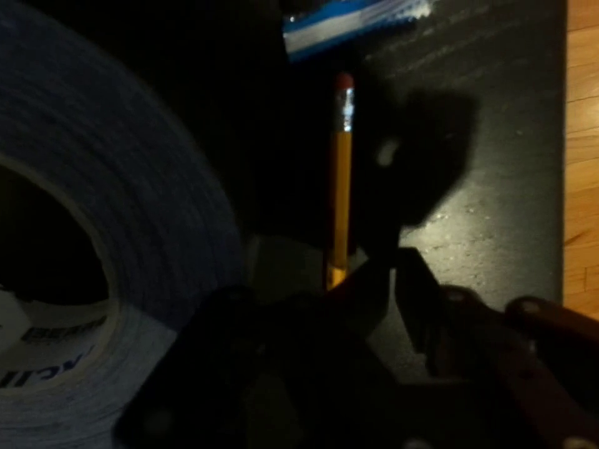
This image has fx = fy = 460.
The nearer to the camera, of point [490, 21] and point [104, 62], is point [104, 62].
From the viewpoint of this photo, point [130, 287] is 13.1 cm away.
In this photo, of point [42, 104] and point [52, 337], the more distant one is point [52, 337].
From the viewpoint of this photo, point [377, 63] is 15.5 cm away.
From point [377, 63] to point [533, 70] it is 5.4 cm.
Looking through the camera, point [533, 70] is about 15.6 cm away.
